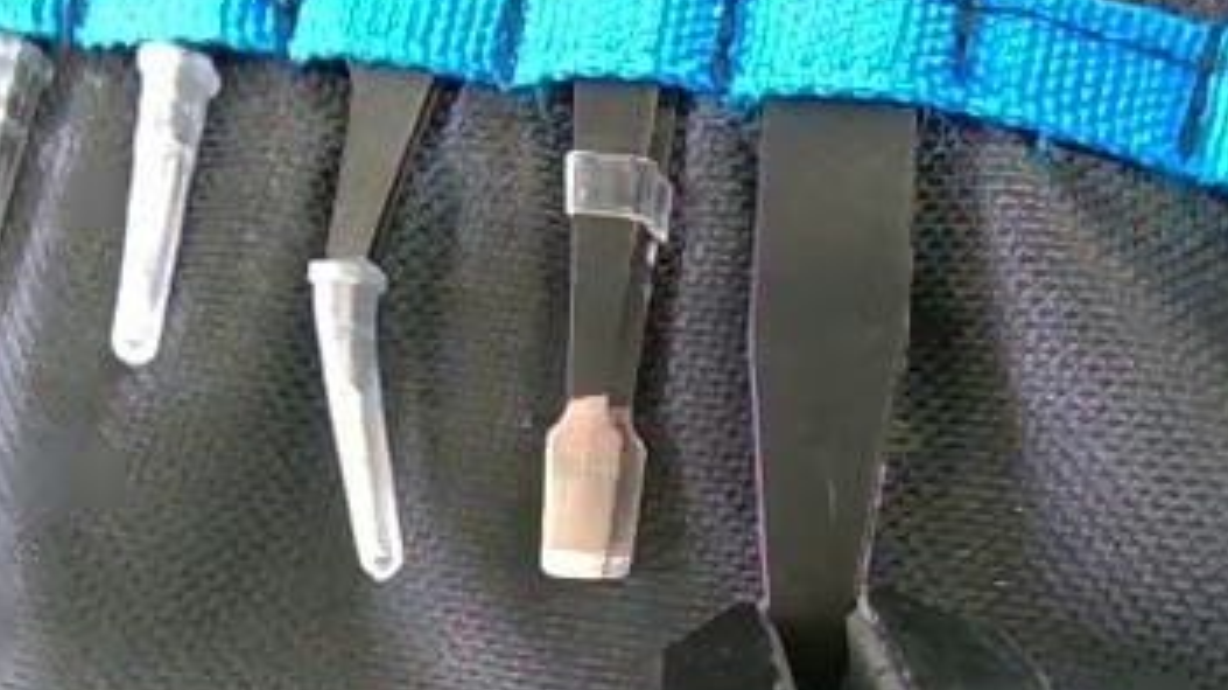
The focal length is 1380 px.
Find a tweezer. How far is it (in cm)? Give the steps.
Location: (827, 334)
Endpoints: (752, 407), (892, 414)
Size in the image = sqrt((892 - 752)^2 + (414 - 407)^2) = 140 px
Real size: about 1.0 cm
Depth = focal length * real size / size in the image = 1380 * 1.0 / 140 = 9.9 cm
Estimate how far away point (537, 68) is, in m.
0.108
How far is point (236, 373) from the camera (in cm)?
10.9
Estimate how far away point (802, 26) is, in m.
0.104
